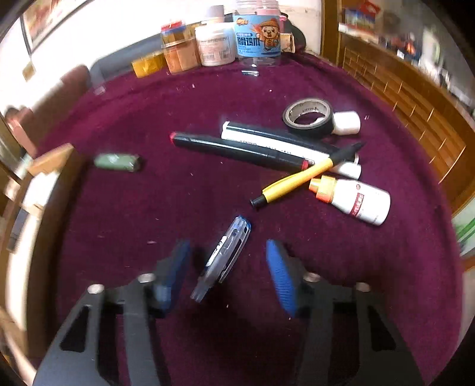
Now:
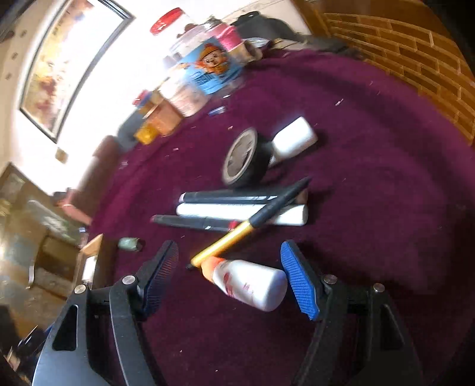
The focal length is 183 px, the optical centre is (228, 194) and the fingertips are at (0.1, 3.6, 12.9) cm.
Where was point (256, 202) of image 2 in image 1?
[323, 151]
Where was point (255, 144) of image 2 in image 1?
[330, 110]
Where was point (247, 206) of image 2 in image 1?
[315, 152]
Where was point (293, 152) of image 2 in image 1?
[344, 131]
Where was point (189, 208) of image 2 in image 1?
[240, 136]
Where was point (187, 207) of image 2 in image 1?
[237, 135]
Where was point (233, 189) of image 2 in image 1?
[296, 135]
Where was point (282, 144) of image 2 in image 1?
[338, 122]
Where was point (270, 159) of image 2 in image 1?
[334, 127]
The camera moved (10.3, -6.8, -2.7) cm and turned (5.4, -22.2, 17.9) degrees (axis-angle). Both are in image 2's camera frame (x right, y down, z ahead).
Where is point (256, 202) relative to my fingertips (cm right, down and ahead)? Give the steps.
In image 1: (323, 151)
Lens distortion: too large to triangulate
Depth ~ 13.8 cm
Right of the camera = (x - centre x) * depth / focal length = (256 - 228) * 13.8 / 183 = 2.1 cm
Down from the camera = (y - centre y) * depth / focal length = (202 - 194) * 13.8 / 183 = 0.6 cm
Offset = (right, down, depth) - fingertips = (2.1, 0.6, 13.8) - (0.1, 3.6, 12.9) = (2.0, -3.0, 0.9) cm
Would the fingertips close on that exact spot? no
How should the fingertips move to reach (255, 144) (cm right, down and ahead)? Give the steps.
In image 1: (330, 110)
Lens distortion: too large to triangulate
Depth ~ 14.4 cm
Right of the camera ~ 2.2 cm
Down from the camera ~ -4.1 cm
Offset = (right, down, depth) - fingertips = (2.2, -4.1, 14.4) - (0.1, 3.6, 12.9) = (2.1, -7.7, 1.5) cm
Would the fingertips close on that exact spot? no
